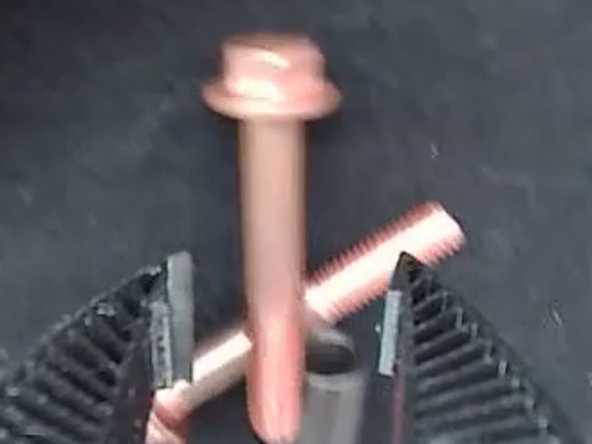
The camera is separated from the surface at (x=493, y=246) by 155 millimetres.
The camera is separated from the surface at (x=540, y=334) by 166 millimetres.
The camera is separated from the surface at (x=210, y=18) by 132 millimetres.
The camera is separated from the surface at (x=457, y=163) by 145 millimetres.
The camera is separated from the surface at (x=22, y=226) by 147 millimetres.
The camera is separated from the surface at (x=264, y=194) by 133 millimetres.
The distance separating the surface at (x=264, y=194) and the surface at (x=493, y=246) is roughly 47 millimetres.
